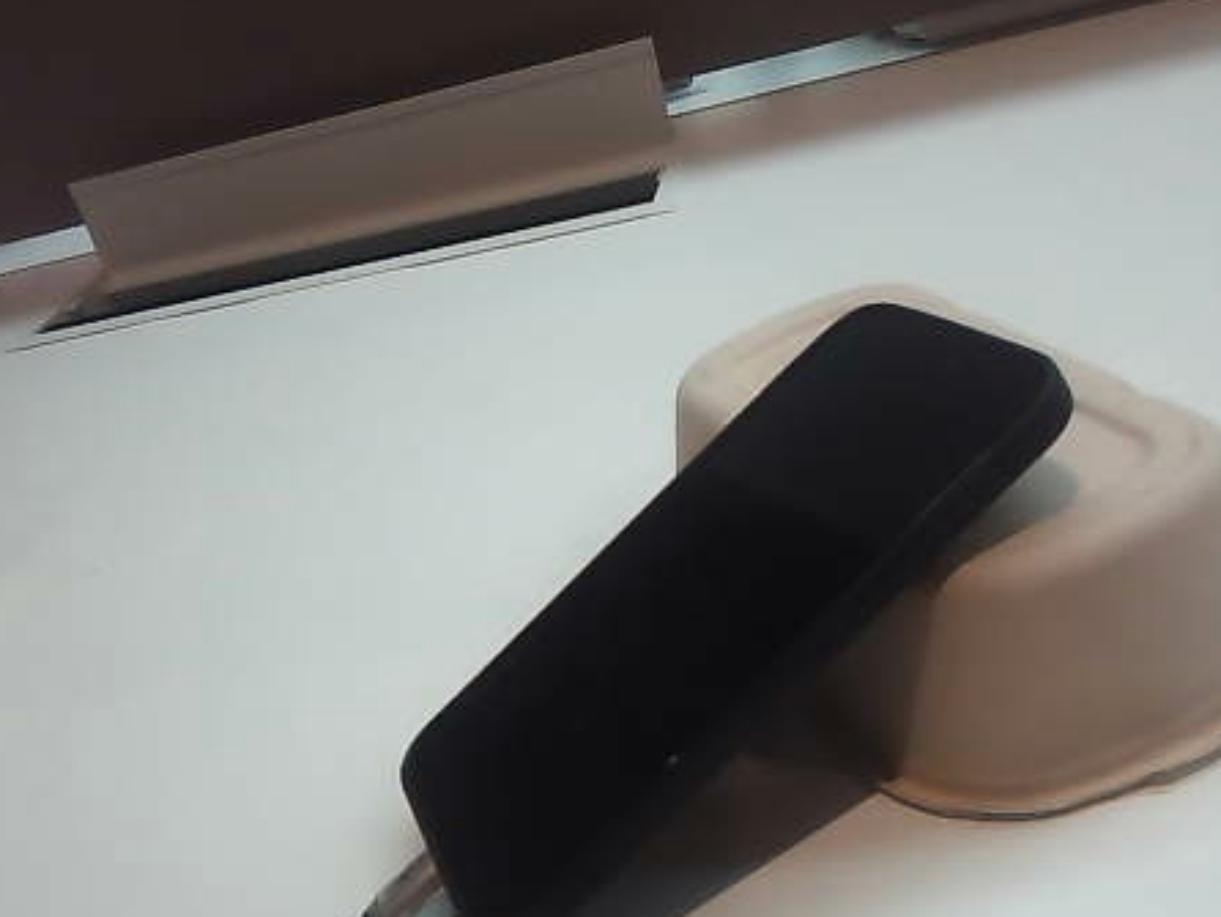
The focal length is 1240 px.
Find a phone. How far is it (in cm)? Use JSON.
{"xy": [644, 751], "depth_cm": 25.0}
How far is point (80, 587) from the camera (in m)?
0.460
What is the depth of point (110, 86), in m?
0.748
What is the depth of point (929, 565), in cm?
25.3
